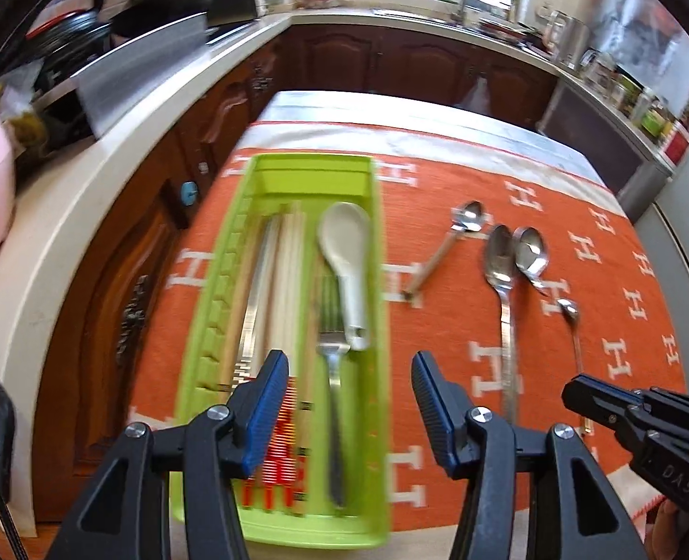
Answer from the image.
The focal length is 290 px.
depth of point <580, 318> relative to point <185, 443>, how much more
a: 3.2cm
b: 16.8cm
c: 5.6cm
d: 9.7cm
b: 16.8cm
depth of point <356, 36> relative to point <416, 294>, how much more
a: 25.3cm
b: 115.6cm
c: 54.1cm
c: 54.1cm
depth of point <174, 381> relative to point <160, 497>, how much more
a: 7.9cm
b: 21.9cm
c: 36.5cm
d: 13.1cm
d: 13.1cm
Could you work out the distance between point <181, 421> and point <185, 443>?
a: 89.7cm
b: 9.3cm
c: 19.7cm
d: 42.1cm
b: 9.3cm
